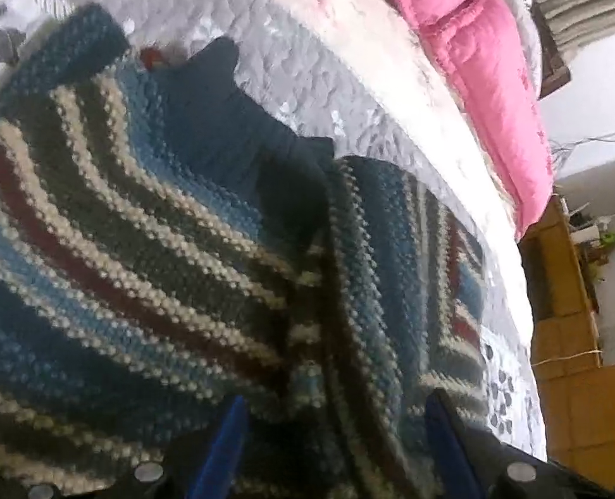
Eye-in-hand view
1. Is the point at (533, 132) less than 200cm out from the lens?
Yes
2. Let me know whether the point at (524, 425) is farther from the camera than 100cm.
No
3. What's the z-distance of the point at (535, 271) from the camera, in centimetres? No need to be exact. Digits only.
195
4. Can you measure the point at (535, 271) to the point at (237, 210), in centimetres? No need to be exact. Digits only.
221
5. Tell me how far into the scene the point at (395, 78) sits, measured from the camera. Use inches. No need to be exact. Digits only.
18
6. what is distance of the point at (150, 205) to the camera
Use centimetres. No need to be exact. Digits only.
15
